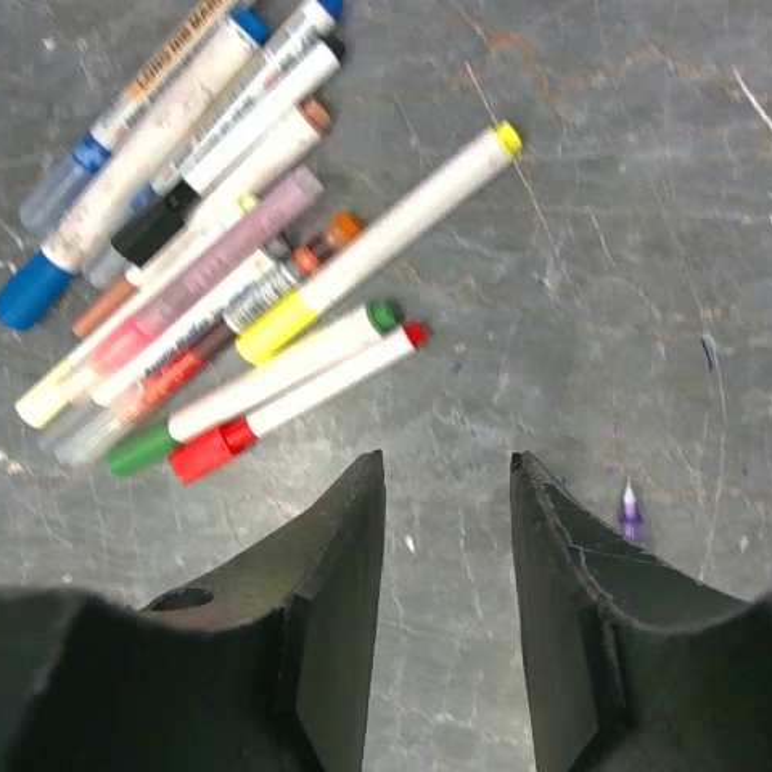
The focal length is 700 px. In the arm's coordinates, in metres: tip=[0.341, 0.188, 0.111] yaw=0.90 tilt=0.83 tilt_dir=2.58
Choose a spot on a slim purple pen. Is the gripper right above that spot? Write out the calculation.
Slim purple pen: pixel (626, 505)
Spot straight below the gripper: (483, 416)
Gap right in the picture ≈ 0.051 m
Gap up in the picture ≈ -0.030 m
Picture right, in the arm's axes = (cos(yaw), sin(yaw)) = (cos(0.90), sin(0.90)) = (0.622, 0.783)
Picture up, in the arm's axes = (-sin(yaw), cos(yaw)) = (-0.783, 0.622)
Move = gap right · picture right + gap up · picture up = 0.051 · (0.622, 0.783) + (-0.030) · (-0.783, 0.622) = (0.055, 0.021) m
New position = tip + move = (0.341, 0.188) + (0.055, 0.021) = (0.396, 0.209) m
Distance to move = √(0.055² + 0.021²) = 0.059 m
Lined up (within 0.02 m)? 0.059 ≥ 0.02, so no
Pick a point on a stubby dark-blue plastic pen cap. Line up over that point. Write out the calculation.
Stubby dark-blue plastic pen cap: pixel (29, 293)
Spot straight below the gripper: (483, 416)
Gap right in the picture ≈ -0.166 m
Gap up in the picture ≈ 0.045 m
Picture right, in the arm's axes = (cos(yaw), sin(yaw)) = (cos(0.90), sin(0.90)) = (0.622, 0.783)
Picture up, in the arm's axes = (-sin(yaw), cos(yaw)) = (-0.783, 0.622)
Move = gap right · picture right + gap up · picture up = -0.166 · (0.622, 0.783) + 0.045 · (-0.783, 0.622) = (-0.138, -0.102) m
New position = tip + move = (0.341, 0.188) + (-0.138, -0.102) = (0.203, 0.086) m
Distance to move = √((-0.138)² + (-0.102)²) = 0.172 m
Lined up already (within 0.02 m)? 0.172 ≥ 0.02, so no
